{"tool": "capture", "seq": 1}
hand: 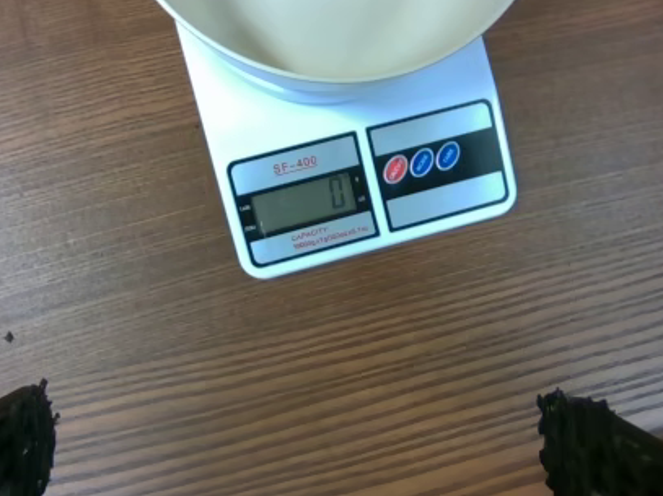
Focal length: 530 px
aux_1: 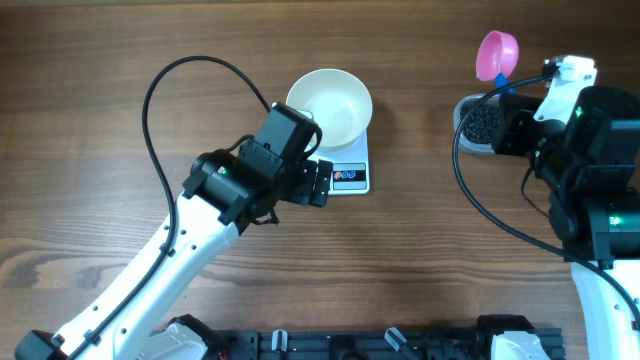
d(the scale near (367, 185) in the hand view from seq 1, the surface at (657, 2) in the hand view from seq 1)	210 millimeters
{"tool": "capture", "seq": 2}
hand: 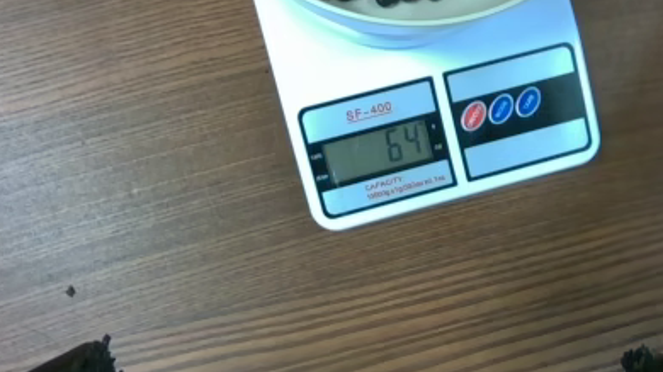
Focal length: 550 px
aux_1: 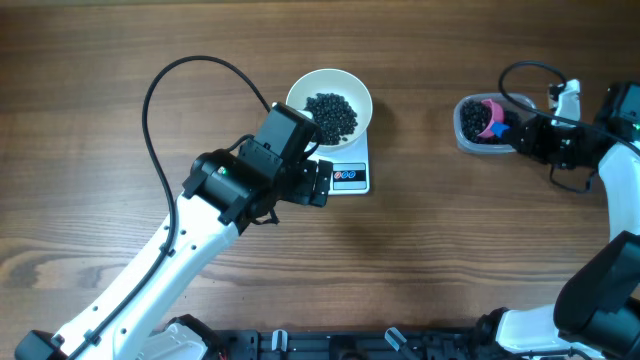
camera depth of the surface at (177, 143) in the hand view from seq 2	290 millimeters
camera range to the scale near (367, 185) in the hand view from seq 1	273 millimeters
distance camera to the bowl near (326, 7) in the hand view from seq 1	251 millimeters
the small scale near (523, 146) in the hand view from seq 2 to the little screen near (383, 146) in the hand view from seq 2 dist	71 millimeters
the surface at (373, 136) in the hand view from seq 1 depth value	270 millimeters
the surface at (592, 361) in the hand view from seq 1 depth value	310 millimeters
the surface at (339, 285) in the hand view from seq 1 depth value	291 millimeters
